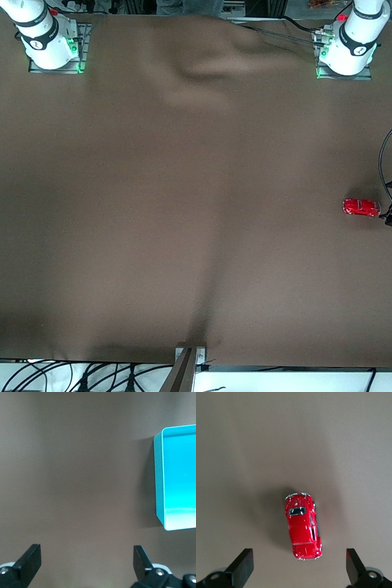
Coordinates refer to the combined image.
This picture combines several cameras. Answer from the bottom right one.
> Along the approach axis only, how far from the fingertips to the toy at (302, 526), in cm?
6.6
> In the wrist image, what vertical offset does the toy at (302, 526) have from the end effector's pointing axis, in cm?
0.6 up
